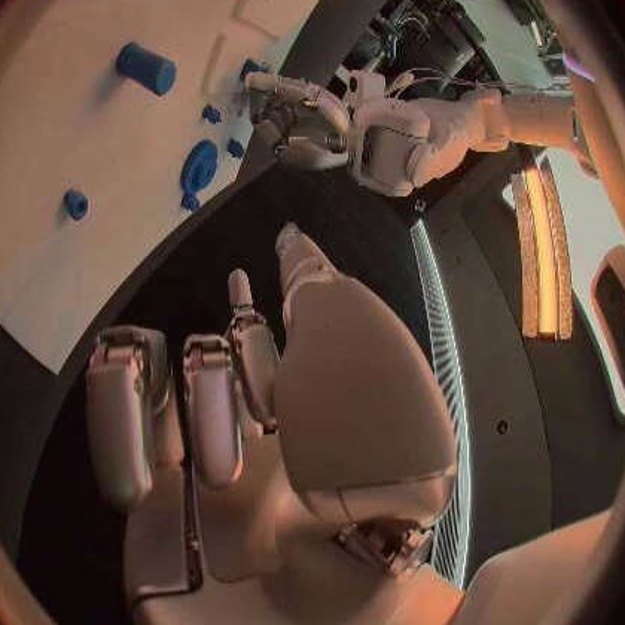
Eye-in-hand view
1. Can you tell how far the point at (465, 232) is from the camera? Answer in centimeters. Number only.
177.3
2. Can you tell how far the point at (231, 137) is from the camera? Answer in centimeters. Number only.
24.6
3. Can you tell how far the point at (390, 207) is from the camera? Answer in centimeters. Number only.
227.6
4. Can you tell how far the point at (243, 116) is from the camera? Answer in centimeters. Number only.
23.3
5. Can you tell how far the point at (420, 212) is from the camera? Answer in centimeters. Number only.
235.3
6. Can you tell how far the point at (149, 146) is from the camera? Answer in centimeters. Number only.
11.5
